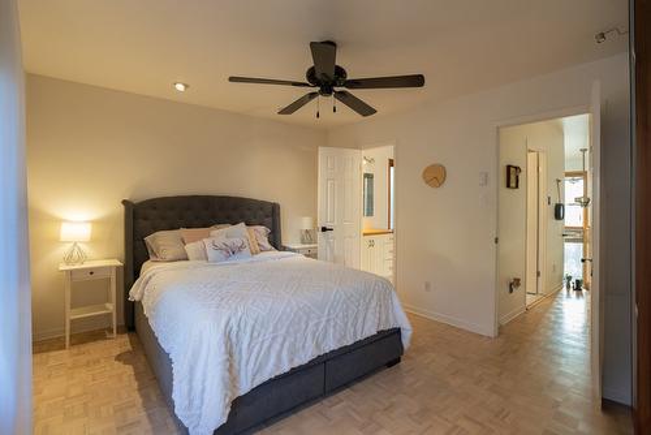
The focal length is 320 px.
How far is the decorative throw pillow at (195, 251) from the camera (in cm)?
338.9
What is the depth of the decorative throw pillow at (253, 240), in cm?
381.8
